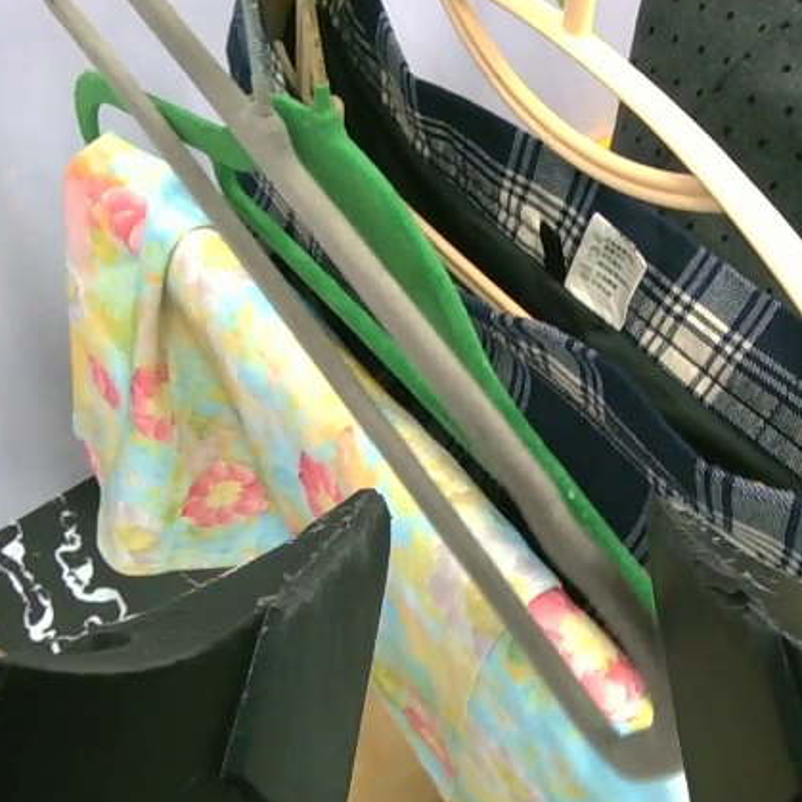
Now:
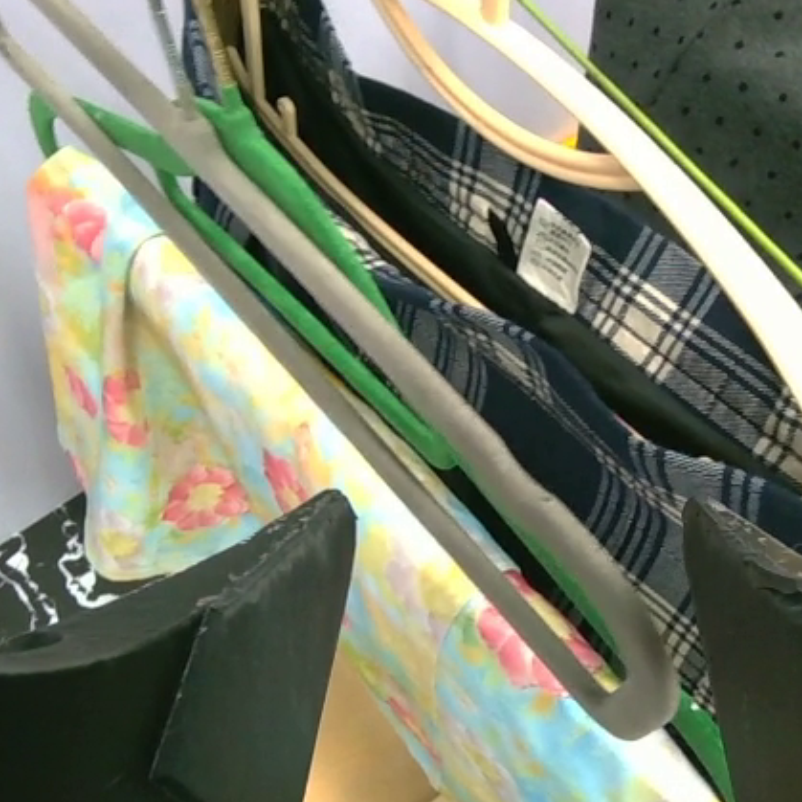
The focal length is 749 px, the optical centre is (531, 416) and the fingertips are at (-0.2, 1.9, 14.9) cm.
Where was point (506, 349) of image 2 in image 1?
[561, 363]
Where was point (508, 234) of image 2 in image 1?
[559, 247]
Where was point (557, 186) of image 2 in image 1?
[617, 201]
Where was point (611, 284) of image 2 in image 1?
[662, 302]
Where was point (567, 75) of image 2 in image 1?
[647, 90]
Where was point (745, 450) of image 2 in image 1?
[795, 478]
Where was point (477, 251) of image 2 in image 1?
[524, 262]
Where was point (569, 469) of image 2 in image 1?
[614, 488]
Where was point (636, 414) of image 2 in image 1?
[689, 436]
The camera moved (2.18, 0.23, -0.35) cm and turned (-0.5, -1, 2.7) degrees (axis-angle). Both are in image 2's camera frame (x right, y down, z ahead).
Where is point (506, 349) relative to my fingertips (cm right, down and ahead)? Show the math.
Match in image 1: (561, 363)
Lens distortion: small
Corrected for the turn = (561, 363) rotated by (0.5, 1, -2.7) degrees = (571, 355)
Parallax in x = 571 - 506 = 65 px
Pixels from centre = 571 - 531 = 40 px
Depth = (focal length * move right - pixels from centre * move ahead) / parallax = (749 * 2.18 - 40 * (-0.35)) / 65 = (1632.82 - (-14)) / 65 = 1646.82 / 65 = 25.3 cm
Right of the camera = (x - centre x) * depth / focal length = (506 - 531) * 25.3 / 749 = -0.8 cm
Down from the camera = (y - centre y) * depth / focal length = (349 - 416) * 25.3 / 749 = -2.3 cm
Offset = (right, down, depth) - fingertips = (-0.8, -2.3, 25.3) - (-0.2, 1.9, 14.9) = (-0.6, -4.2, 10.4) cm
Is that point where the fingertips would close? no
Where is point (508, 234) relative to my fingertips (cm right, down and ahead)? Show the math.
Match in image 1: (559, 247)
Lens distortion: small
Corrected for the turn = (559, 247) rotated by (0.5, 1, -2.7) degrees = (564, 239)
Parallax in x = 564 - 508 = 56 px
Pixels from centre = 564 - 531 = 33 px
Depth = (focal length * move right - pixels from centre * move ahead) / parallax = (749 * 2.18 - 33 * (-0.35)) / 56 = (1632.82 - (-11.55)) / 56 = 1644.37 / 56 = 29.4 cm
Right of the camera = (x - centre x) * depth / focal length = (508 - 531) * 29.4 / 749 = -0.9 cm
Down from the camera = (y - centre y) * depth / focal length = (234 - 416) * 29.4 / 749 = -7.1 cm
Offset = (right, down, depth) - fingertips = (-0.9, -7.1, 29.4) - (-0.2, 1.9, 14.9) = (-0.7, -9.0, 14.5) cm
Is that point where the fingertips would close? no
